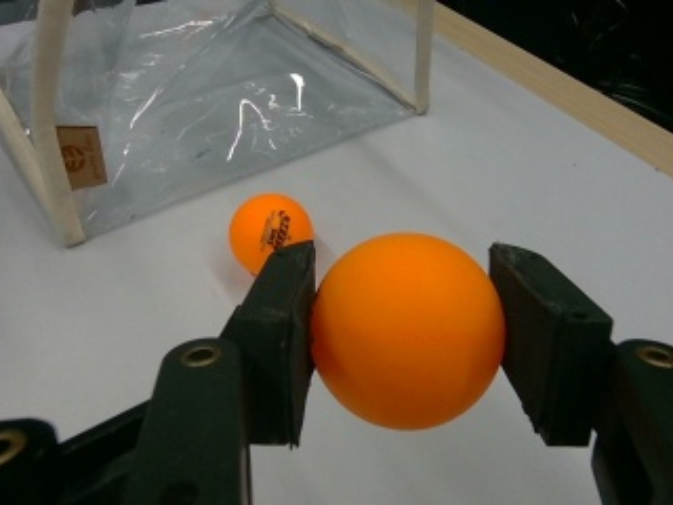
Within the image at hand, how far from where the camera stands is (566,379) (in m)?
0.068

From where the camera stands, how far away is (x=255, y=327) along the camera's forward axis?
0.070 m

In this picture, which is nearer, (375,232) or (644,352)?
(644,352)

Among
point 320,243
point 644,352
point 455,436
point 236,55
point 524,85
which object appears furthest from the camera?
point 524,85

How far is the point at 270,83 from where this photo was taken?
35.5cm

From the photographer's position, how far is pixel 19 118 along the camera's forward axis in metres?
0.300

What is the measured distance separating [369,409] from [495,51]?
18.59 inches

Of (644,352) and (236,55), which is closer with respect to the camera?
(644,352)

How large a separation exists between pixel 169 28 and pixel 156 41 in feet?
0.083

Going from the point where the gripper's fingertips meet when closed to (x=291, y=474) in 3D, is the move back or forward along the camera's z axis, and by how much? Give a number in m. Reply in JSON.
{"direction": "forward", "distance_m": 0.061}

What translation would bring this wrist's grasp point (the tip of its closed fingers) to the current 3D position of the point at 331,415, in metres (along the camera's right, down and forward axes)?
(-0.018, 0.060, 0.076)

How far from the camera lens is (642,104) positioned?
5.128 ft

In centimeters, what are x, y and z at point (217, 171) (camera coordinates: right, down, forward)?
(-7.2, -4.9, 28.4)

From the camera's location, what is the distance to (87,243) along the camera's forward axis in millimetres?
243

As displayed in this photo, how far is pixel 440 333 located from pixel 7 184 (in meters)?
0.286

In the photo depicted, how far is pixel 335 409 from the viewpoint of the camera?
0.620ft

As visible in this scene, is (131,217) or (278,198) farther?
(131,217)

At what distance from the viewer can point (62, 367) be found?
0.198 metres

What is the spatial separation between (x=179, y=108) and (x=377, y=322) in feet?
0.975

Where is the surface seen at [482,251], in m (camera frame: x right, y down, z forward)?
(0.081, -0.001, 0.249)

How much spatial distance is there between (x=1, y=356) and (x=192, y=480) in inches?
7.87

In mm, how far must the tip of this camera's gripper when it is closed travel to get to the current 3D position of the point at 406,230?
149

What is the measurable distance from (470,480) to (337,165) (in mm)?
194

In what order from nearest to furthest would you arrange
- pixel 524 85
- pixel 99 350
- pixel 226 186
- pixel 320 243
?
pixel 99 350 < pixel 320 243 < pixel 226 186 < pixel 524 85

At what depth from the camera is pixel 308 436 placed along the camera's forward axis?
18.1cm

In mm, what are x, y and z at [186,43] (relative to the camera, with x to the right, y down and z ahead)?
(-126, -176, 390)

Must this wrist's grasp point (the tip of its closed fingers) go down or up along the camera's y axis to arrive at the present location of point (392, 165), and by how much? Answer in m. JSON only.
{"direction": "up", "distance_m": 0.063}
